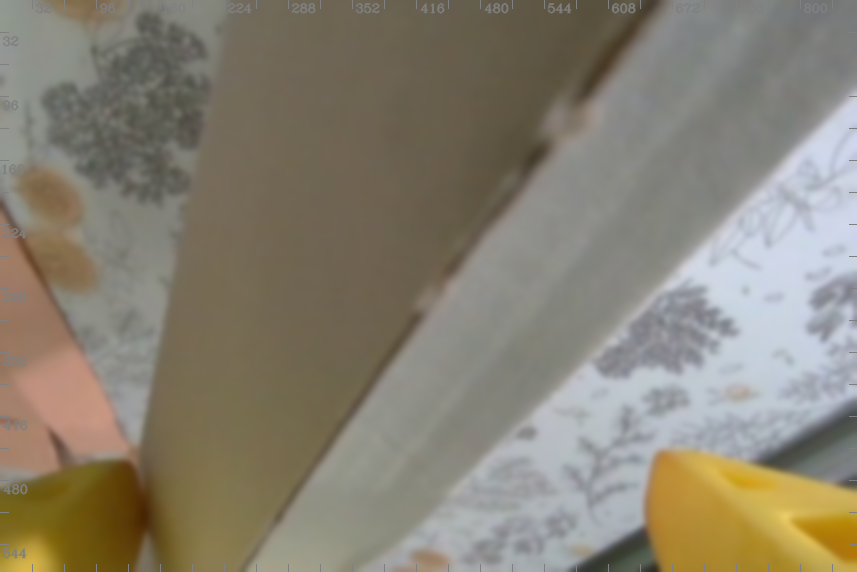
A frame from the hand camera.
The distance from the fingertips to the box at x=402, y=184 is six centimetres.
